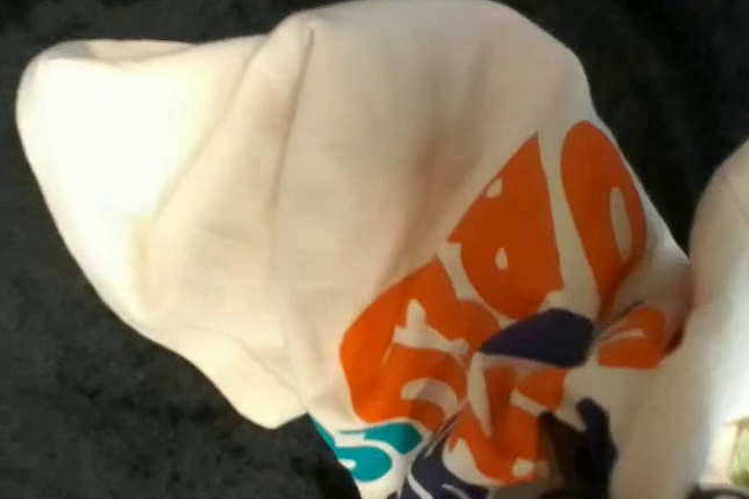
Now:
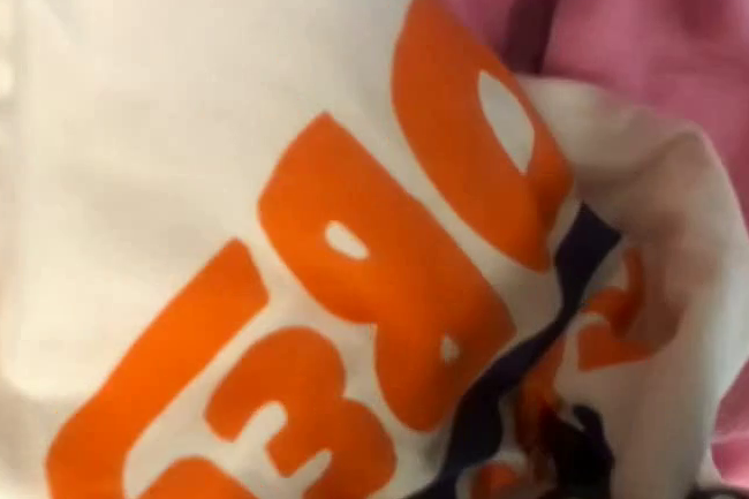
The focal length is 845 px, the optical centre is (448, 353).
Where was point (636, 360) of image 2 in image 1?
moved
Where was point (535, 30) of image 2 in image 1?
out of view
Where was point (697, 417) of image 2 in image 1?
moved
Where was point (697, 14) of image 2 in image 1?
out of view
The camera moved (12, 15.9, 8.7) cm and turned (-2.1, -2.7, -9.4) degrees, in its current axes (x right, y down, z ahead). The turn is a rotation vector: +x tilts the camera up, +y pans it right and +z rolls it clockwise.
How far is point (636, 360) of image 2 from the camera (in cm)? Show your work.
Match in image 1: it moved, so can't triangulate
Depth by eye ≈ 14.3 cm
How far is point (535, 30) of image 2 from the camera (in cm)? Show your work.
Match in image 1: out of view, so can't triangulate
Depth by eye ≈ 17.7 cm
